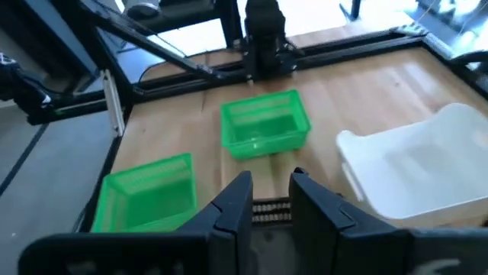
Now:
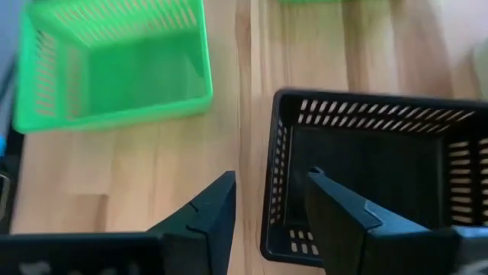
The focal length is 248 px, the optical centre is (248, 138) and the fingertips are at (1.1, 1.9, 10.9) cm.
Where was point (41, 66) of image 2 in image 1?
[107, 205]
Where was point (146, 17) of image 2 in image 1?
[164, 175]
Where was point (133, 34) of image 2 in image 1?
[155, 185]
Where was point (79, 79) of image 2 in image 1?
[122, 212]
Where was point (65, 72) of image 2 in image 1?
[117, 209]
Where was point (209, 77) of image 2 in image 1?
[194, 199]
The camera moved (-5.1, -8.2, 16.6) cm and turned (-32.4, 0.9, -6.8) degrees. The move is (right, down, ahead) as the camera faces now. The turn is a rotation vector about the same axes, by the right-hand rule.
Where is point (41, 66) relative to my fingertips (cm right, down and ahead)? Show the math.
Same point in image 1: (107, 205)
Lens distortion: small
Without the rotation = (107, 205) rotated by (32.4, -0.9, 6.8) degrees = (99, 42)
Parallax in x = 99 - 41 = 58 px
Pixels from centre = 99 - 248 = -149 px
Depth = (focal length · move right - pixels from centre · move ahead) / parallax = (248 · (-5.1) - (-149) · 16.6) / 58 = (-1264.8 - (-2473.4)) / 58 = 1208.6 / 58 = 20.8 cm
Right of the camera ≈ -17.6 cm
Down from the camera ≈ -6.2 cm
From the fingertips = (right, down, depth) - fingertips = (-17.6, -6.2, 20.8) - (1.1, 1.9, 10.9) = (-18.7, -8.1, 9.9) cm
If I closed now, would that point be between the fingertips? no
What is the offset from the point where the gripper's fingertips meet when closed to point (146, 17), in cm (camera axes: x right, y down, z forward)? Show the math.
Same point in image 1: (164, 175)
Lens distortion: small, but the point shifts too little to triangulate reliably
Depth by eye ≈ 22.9 cm
Right of the camera ≈ -9.6 cm
Down from the camera ≈ -11.3 cm
From the fingertips = (right, down, depth) - fingertips = (-9.6, -11.3, 22.9) - (1.1, 1.9, 10.9) = (-10.7, -13.2, 12.0) cm
If I closed now, would that point be between the fingertips? no
